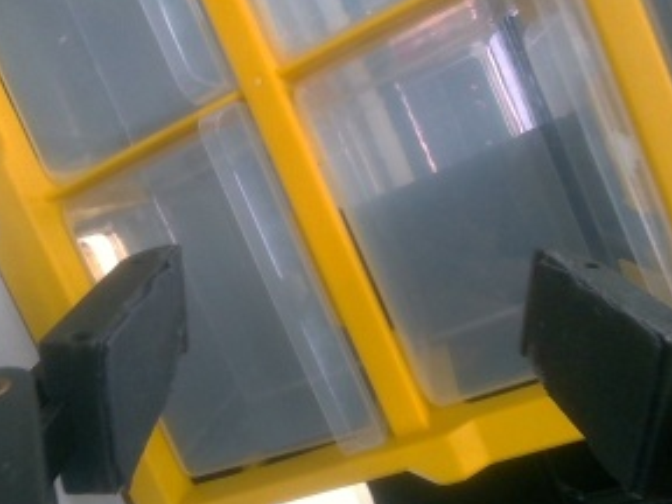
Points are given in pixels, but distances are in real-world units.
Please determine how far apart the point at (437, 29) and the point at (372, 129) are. 3.4 centimeters
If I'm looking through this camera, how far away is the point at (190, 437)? 18.7 centimeters
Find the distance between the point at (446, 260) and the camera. 15.9 centimeters
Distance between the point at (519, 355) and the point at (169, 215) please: 12.3 centimeters
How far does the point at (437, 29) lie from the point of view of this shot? 14.7 centimeters
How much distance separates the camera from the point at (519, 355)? 16.0 centimeters
